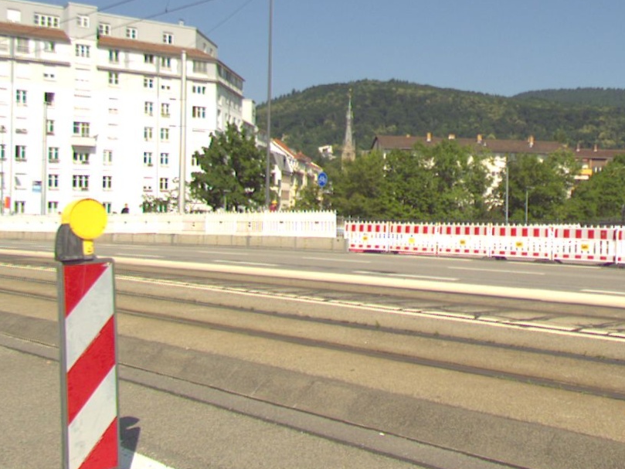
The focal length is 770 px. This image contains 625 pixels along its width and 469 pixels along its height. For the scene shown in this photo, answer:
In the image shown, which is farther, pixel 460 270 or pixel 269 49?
pixel 269 49

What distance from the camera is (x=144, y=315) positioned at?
956 centimetres

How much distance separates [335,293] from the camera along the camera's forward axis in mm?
11638

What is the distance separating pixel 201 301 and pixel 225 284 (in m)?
2.52

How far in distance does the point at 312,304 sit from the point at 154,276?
20.3 ft

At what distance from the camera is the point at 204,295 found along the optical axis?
11.4m

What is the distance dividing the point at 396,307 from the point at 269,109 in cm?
2778

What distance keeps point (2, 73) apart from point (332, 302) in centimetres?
8139

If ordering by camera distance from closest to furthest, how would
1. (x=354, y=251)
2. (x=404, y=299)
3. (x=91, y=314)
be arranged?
1. (x=91, y=314)
2. (x=404, y=299)
3. (x=354, y=251)

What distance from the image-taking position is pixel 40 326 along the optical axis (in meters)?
8.90

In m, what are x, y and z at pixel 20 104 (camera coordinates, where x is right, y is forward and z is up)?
(-29.84, 84.26, 13.20)

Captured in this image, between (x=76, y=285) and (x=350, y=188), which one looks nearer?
(x=76, y=285)

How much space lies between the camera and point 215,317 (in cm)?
934

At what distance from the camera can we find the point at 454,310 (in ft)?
30.6

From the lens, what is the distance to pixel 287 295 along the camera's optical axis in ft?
36.9

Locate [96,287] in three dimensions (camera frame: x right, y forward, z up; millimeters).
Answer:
(-3418, 13133, -804)

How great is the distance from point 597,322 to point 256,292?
5.30 metres

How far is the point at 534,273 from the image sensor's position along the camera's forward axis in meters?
18.1

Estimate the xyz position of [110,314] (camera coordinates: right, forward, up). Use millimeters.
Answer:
(-2320, 9537, -908)

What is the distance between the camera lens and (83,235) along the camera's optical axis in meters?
44.5

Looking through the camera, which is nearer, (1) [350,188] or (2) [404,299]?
(2) [404,299]

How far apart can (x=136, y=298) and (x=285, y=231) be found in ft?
62.8

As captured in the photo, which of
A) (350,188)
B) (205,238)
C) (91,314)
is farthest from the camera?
(350,188)
